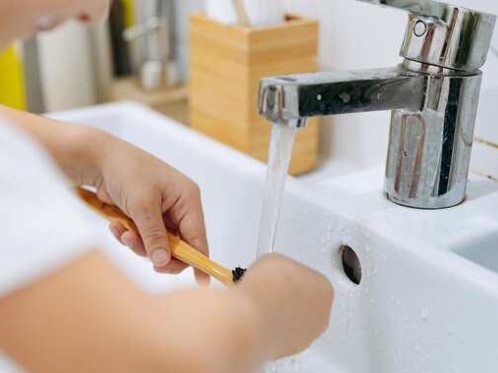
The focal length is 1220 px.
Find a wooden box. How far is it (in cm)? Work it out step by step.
Location: (242, 78)
Opposite edges: (232, 26), (293, 174)
Span in the image = √((293 - 232)² + (174 - 26)²) = 160 px
Actual span ≈ 12.7 cm
Distance from the camera = focal length × actual span / span in the image = 1220 × 12.7 / 160 = 96.8 cm
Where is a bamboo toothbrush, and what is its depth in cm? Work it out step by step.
Location: (174, 241)
Opposite edges: (76, 188), (237, 281)
Span in the image = √((237 - 76)² + (281 - 188)²) = 186 px
Actual span ≈ 12.5 cm
Distance from the camera = focal length × actual span / span in the image = 1220 × 12.5 / 186 = 82.0 cm
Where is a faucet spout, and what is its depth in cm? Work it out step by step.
Location: (341, 92)
Opposite edges: (260, 98), (423, 86)
Span in the image = √((423 - 260)² + (98 - 86)²) = 163 px
Actual span ≈ 10.1 cm
Distance from the camera = focal length × actual span / span in the image = 1220 × 10.1 / 163 = 75.6 cm
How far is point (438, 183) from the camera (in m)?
0.82
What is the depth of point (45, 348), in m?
0.55
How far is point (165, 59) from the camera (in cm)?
120.4
